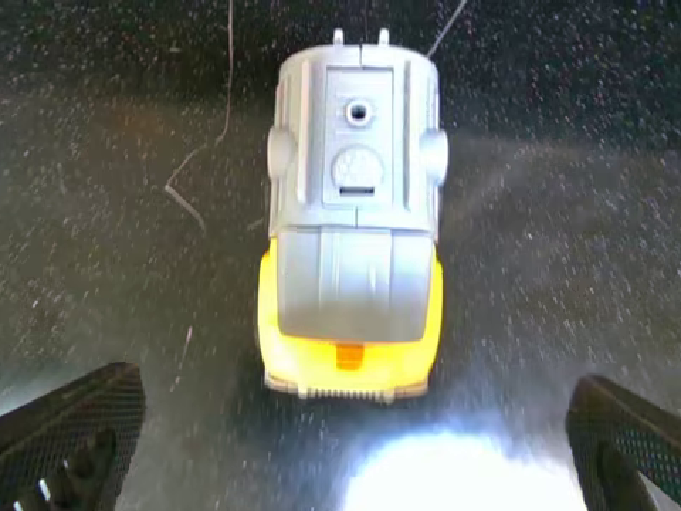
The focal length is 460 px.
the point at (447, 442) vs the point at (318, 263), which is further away The point at (447, 442).
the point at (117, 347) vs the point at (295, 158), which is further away The point at (117, 347).
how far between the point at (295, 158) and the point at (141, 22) About 13.1 centimeters.
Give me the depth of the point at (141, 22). About 19.6 centimeters.
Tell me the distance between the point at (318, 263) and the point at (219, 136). About 10.1 centimeters.
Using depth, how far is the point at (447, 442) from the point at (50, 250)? About 17.5 centimeters.
